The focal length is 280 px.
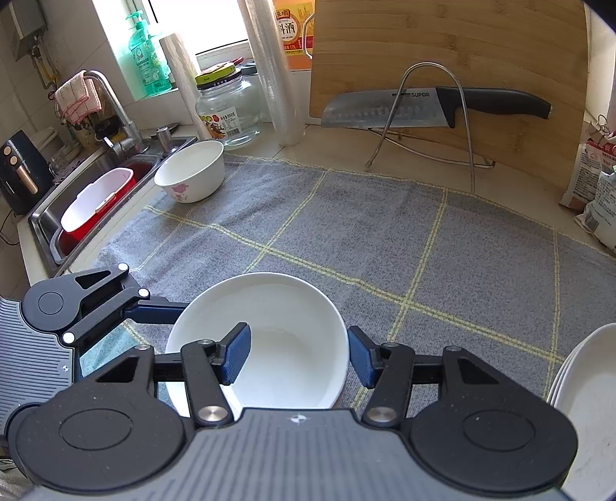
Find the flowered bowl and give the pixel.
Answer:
[191,171]

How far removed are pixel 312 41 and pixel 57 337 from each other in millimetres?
471

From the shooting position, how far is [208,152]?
405 millimetres

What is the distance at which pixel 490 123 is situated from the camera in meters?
0.23

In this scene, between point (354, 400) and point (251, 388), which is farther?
point (354, 400)

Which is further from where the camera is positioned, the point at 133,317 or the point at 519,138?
the point at 519,138

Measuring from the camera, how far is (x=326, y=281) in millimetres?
264

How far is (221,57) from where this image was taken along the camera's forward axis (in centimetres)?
56.7

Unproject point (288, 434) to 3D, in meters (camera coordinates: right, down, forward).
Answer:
(-0.002, 0.032, 0.048)

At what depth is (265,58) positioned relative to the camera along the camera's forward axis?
1.094 ft

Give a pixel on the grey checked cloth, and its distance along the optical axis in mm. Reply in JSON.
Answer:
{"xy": [385, 231], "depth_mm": 284}

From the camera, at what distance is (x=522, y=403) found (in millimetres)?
47

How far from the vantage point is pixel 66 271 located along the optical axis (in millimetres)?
390

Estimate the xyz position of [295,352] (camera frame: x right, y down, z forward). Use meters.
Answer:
(-0.001, 0.052, 0.163)

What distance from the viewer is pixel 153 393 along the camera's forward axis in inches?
2.52

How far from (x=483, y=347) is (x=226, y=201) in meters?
0.34

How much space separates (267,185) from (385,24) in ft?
0.88

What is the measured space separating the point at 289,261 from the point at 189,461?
25.2 centimetres

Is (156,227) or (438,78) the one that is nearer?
(438,78)
